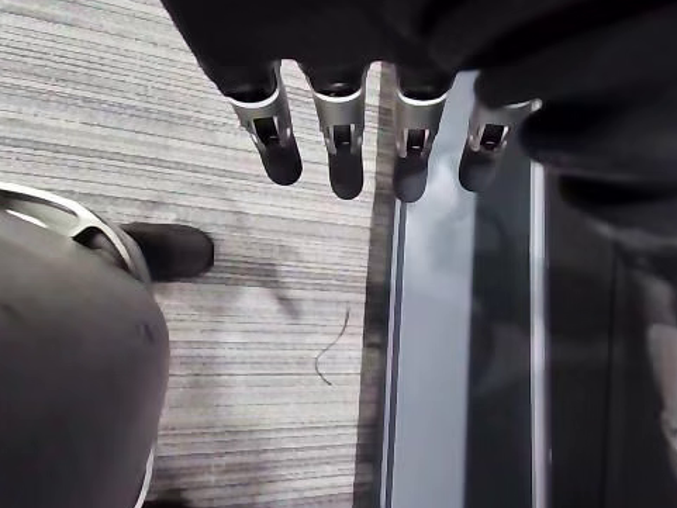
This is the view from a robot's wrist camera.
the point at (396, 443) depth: 47.6 centimetres
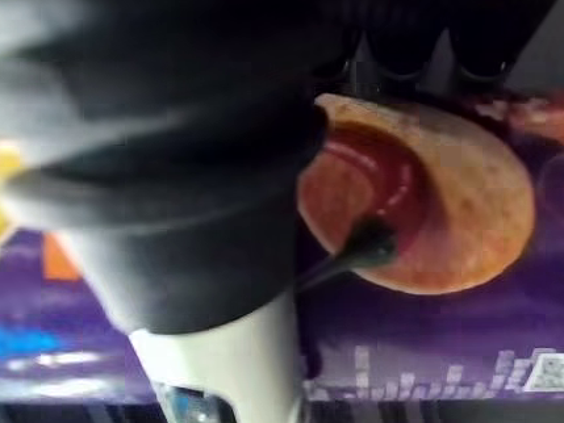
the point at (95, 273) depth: 6.3 centimetres
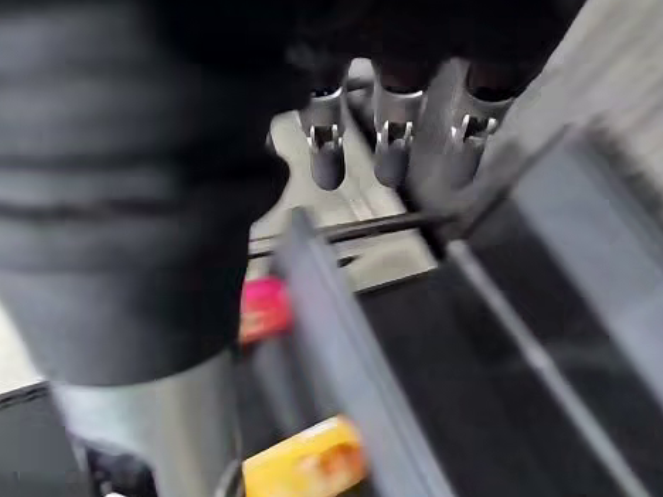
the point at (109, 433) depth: 6.7 centimetres
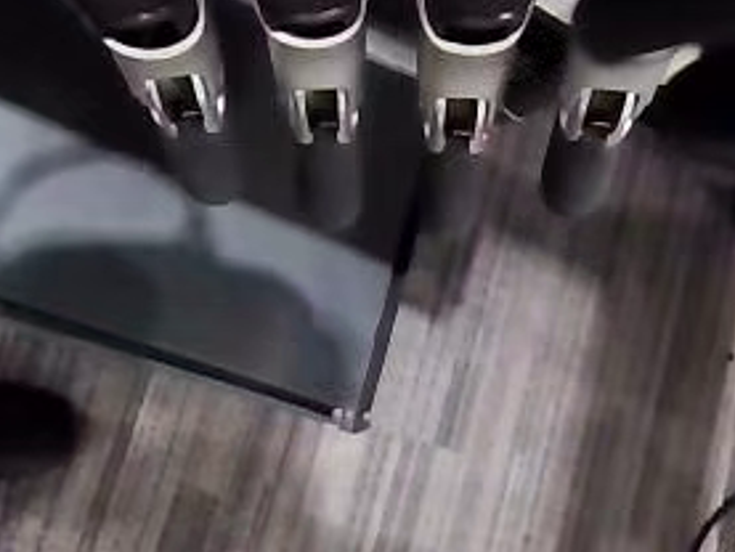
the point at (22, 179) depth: 49.9 centimetres
